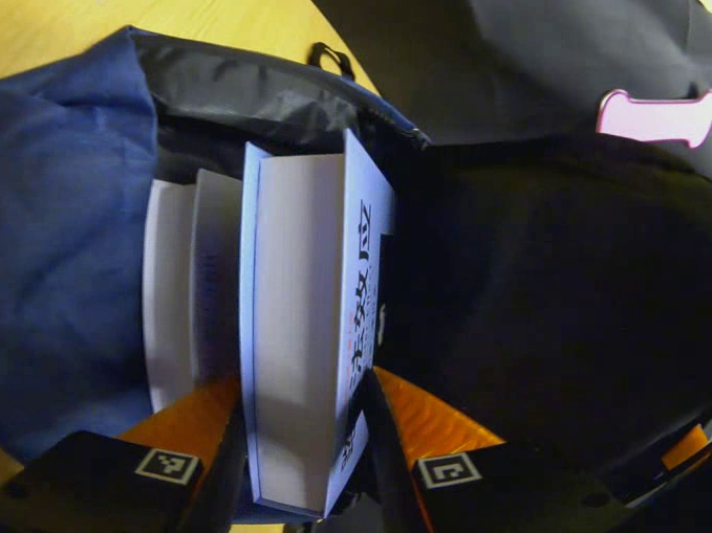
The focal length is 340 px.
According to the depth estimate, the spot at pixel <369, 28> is 0.304 metres from the camera.
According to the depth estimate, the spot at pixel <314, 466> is 0.096 metres from the camera.
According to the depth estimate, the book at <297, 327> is 0.091 metres from the camera.
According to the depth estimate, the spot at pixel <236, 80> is 0.132 metres from the camera.
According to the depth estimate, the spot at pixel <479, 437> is 0.080 metres from the camera.
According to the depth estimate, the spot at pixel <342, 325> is 0.090 metres from the camera.
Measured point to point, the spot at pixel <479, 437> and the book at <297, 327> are 0.064 metres apart.
